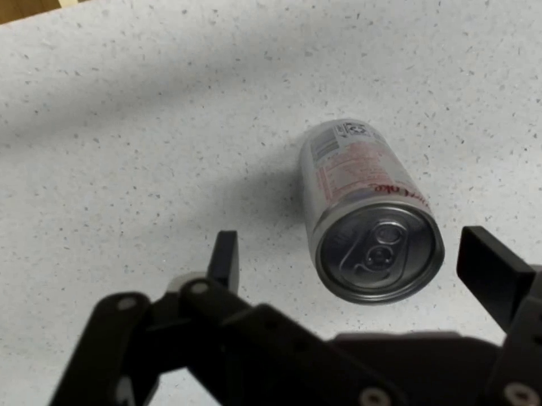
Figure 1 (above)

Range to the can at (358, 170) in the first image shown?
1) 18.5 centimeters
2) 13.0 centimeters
1
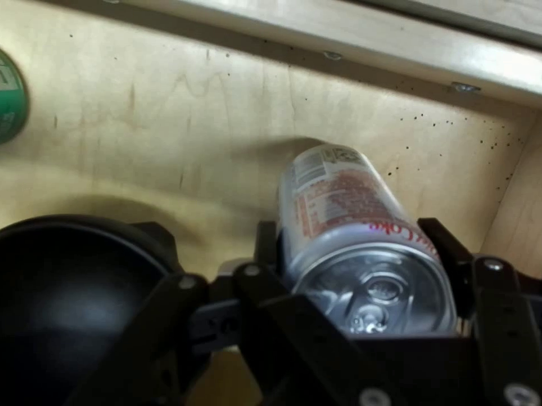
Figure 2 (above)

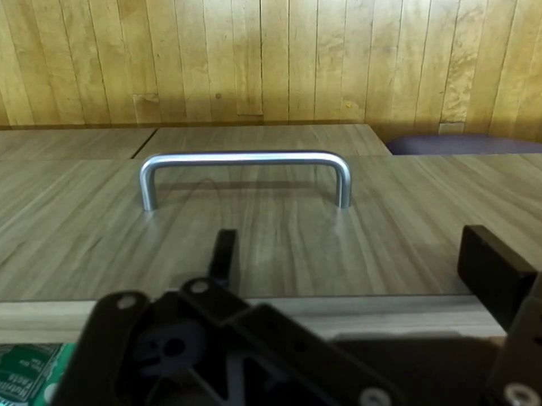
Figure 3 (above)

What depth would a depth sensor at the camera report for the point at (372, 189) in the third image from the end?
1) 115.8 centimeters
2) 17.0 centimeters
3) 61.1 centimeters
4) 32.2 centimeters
2
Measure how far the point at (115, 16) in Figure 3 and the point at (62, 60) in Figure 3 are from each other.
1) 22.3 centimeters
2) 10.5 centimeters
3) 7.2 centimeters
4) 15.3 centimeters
4
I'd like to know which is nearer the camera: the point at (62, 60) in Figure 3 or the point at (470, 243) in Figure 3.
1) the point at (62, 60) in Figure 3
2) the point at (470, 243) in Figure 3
2
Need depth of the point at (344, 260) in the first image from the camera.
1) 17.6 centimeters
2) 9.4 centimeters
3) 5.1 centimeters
1
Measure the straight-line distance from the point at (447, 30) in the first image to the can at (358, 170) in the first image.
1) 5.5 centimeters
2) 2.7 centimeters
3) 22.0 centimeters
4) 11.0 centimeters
4
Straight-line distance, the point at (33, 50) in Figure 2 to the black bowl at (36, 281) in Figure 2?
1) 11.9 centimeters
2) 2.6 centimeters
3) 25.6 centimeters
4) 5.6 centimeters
1
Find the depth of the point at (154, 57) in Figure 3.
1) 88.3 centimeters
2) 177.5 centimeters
1
